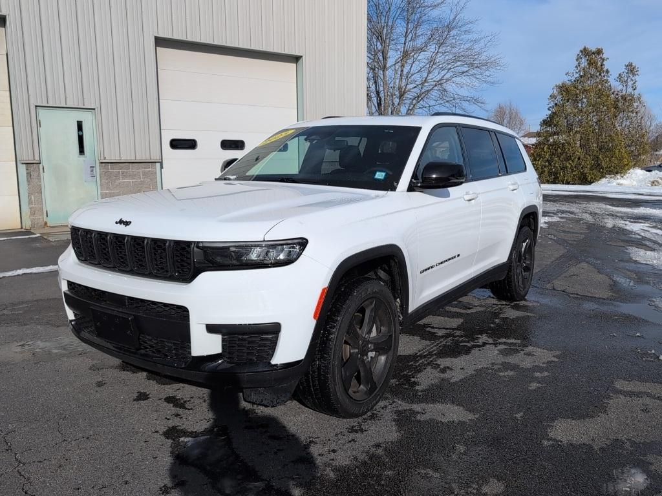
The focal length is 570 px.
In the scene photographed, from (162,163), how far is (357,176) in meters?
8.41

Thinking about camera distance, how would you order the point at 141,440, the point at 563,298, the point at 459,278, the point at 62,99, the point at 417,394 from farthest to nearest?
the point at 62,99, the point at 563,298, the point at 459,278, the point at 417,394, the point at 141,440

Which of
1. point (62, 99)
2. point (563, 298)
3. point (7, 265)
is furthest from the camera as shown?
point (62, 99)

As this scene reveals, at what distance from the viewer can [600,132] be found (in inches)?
1035

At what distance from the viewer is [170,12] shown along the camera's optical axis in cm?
1108

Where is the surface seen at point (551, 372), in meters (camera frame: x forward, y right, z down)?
(4.08, 1.57, 0.88)

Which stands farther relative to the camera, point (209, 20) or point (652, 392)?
point (209, 20)

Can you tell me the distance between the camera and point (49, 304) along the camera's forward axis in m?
5.71

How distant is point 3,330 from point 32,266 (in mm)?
2819

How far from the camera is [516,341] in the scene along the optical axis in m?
4.77

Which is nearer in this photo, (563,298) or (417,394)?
(417,394)

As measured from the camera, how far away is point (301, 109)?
527 inches

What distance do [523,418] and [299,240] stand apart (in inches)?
67.7

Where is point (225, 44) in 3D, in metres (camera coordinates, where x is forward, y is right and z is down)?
(11.80, -2.16, -4.19)

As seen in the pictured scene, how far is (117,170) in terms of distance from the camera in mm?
10906

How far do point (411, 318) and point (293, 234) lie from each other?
4.50 ft

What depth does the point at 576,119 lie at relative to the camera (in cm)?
2619

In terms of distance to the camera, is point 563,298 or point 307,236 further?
point 563,298

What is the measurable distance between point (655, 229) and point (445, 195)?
30.7 ft

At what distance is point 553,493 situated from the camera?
2.61 meters

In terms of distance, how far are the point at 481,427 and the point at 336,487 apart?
1020 millimetres

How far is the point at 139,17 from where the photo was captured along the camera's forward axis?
10758 mm

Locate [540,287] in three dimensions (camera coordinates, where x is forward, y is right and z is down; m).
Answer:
(6.73, 2.46, 0.47)
